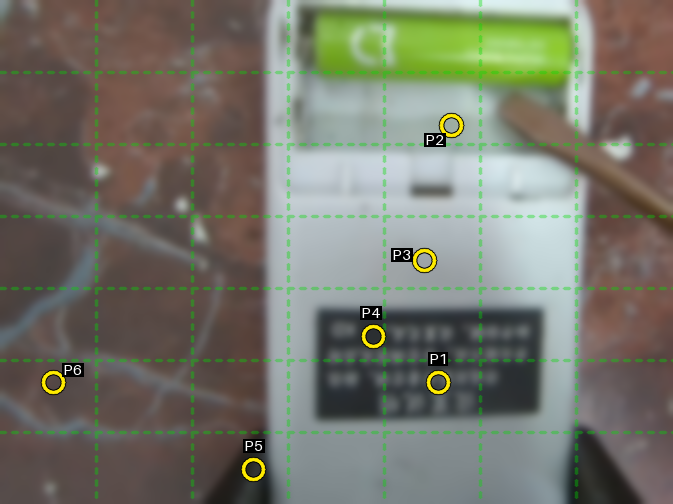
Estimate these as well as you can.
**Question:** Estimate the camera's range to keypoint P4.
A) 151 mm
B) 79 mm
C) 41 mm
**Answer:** B)

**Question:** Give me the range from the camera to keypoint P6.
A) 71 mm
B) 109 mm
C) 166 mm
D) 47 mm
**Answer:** B)

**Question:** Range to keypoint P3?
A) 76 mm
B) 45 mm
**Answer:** A)

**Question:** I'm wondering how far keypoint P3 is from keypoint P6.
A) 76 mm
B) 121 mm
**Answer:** A)

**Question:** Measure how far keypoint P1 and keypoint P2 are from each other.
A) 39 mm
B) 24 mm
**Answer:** A)

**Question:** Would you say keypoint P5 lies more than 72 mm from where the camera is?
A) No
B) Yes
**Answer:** B)

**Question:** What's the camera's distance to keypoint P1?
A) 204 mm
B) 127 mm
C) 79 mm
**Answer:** C)

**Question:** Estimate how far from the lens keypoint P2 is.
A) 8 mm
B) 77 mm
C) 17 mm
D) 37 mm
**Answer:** B)

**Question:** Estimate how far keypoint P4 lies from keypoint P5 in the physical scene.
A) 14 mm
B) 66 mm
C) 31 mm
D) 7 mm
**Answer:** C)

